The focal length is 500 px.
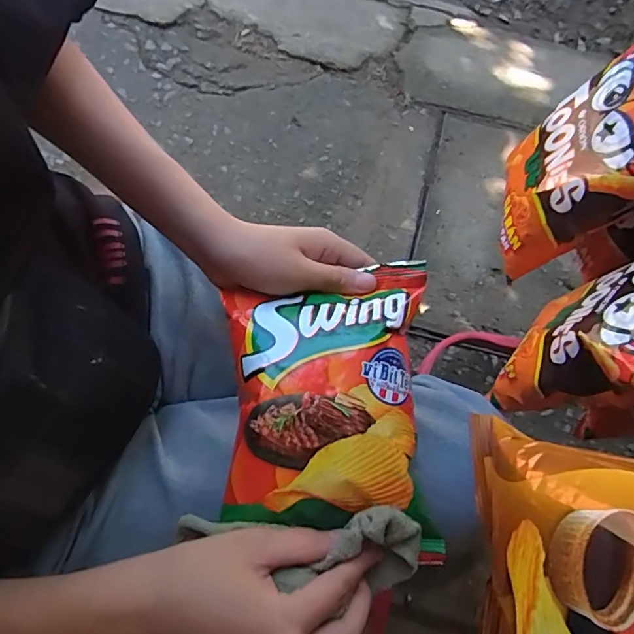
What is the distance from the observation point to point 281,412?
292mm

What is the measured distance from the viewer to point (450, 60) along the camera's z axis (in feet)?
3.815

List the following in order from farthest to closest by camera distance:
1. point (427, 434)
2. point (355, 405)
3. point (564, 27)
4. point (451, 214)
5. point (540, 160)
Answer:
point (564, 27), point (451, 214), point (540, 160), point (427, 434), point (355, 405)

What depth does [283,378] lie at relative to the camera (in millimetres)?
297

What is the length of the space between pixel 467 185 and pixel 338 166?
0.283 meters

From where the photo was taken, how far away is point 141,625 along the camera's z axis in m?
0.244

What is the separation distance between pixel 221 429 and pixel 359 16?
123.9 centimetres

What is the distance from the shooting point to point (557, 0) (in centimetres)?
137.7

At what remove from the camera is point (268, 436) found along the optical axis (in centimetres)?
29.0

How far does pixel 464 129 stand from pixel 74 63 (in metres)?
0.959

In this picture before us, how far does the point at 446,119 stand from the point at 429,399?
2.998ft

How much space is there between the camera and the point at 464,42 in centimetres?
122.3

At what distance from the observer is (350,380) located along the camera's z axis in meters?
0.297

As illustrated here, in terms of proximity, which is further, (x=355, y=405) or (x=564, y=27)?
(x=564, y=27)

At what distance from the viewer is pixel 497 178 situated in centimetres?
107.1

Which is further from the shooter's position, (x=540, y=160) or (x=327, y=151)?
(x=327, y=151)

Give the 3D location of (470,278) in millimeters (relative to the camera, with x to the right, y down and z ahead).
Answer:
(318, -80, 1023)

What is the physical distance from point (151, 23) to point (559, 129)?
108.2cm

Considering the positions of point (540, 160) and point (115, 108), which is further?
point (540, 160)

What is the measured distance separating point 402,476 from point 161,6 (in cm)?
126.0

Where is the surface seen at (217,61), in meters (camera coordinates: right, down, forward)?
(-0.225, -0.581, 1.125)

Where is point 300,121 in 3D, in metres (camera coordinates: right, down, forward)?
(-0.036, -0.426, 1.082)

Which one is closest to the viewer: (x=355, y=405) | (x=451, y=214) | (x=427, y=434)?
(x=355, y=405)
